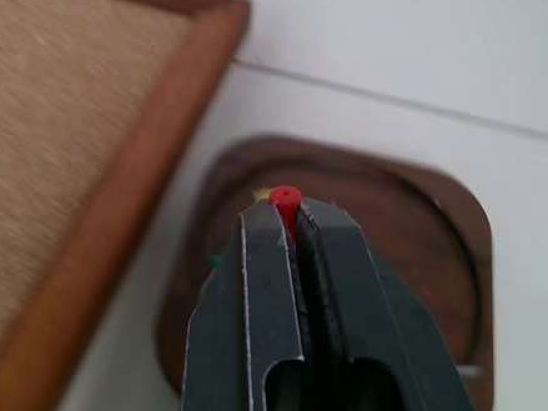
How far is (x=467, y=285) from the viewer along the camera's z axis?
15.5cm

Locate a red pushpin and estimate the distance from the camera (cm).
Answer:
[286, 198], 9.3 cm

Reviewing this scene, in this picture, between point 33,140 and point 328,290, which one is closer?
point 328,290

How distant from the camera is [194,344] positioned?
0.061m

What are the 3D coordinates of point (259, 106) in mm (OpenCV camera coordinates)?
(-6, -39, 192)

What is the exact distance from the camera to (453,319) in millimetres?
148

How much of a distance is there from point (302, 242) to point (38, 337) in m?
0.083

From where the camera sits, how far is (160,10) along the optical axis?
20.4 centimetres

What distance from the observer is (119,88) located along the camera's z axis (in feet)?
0.583

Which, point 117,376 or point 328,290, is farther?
point 117,376

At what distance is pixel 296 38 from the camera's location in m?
0.216

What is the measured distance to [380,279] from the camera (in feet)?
0.230

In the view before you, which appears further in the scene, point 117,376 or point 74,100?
point 74,100

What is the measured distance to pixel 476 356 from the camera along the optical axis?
144 millimetres

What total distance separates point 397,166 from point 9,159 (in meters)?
0.133

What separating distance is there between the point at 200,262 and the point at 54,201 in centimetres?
5.0

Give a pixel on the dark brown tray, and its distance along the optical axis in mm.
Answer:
(431,222), 164 mm

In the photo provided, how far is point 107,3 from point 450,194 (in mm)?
157

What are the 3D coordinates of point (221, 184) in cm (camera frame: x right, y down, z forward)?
(-1.7, -0.7, 16.0)
